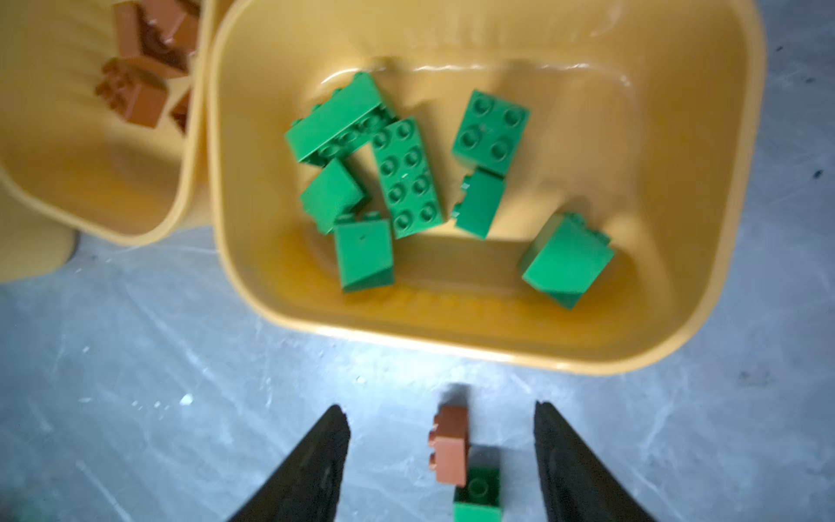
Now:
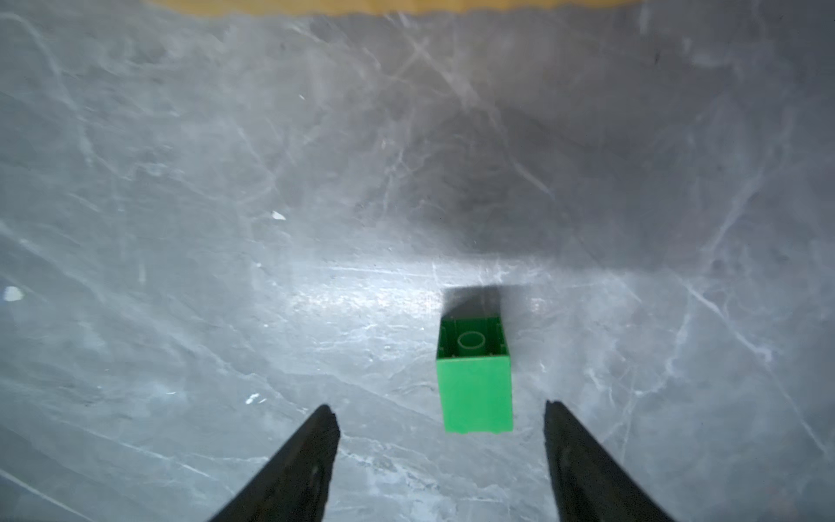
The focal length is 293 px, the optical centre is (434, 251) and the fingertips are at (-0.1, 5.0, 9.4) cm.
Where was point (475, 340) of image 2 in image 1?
[481, 488]
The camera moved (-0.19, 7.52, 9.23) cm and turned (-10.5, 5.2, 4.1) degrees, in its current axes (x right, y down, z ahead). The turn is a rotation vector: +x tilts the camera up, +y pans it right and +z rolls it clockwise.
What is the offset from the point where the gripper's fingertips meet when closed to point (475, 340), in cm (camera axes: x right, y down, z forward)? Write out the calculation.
Match in image 1: (481, 488)
Lens distortion: small, but non-square pixels can throw off triangulation
Depth ~ 14.0 cm
Right of the camera ~ 2.0 cm
Down from the camera ~ 4.0 cm
Offset = (right, down, depth) - fingertips = (2.0, 4.0, 14.0) - (-0.1, 5.0, 9.4) = (2.1, -1.0, 4.6) cm
Would the fingertips close on that exact spot? no
